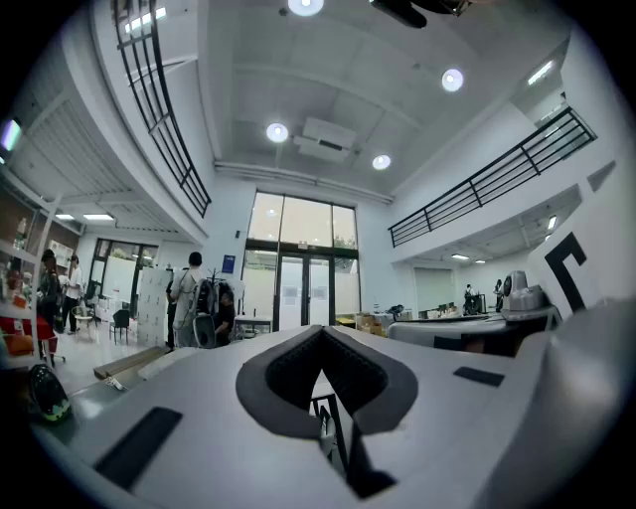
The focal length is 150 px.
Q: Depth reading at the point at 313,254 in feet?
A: 14.6 feet.
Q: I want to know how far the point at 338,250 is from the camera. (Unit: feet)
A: 15.2 feet.
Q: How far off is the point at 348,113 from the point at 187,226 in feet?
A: 14.8 feet.
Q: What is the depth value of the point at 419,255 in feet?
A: 13.0 feet.
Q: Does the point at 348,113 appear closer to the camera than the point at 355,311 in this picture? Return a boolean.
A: True
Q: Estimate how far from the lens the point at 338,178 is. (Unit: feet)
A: 15.2 feet.
